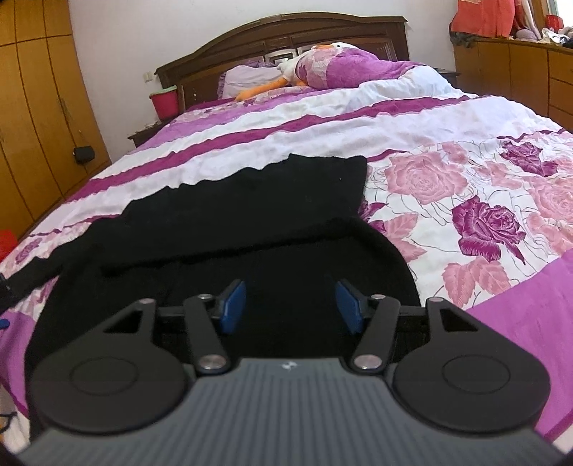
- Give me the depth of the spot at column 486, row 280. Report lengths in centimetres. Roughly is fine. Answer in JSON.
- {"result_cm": 16}
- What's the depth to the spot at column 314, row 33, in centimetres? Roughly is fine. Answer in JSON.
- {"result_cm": 171}
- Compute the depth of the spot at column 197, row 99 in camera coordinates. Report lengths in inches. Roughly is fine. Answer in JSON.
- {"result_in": 74}
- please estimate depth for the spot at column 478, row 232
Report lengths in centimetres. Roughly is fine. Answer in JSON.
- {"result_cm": 21}
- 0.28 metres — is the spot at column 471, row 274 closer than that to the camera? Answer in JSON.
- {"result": true}
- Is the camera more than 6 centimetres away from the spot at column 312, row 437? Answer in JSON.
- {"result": false}
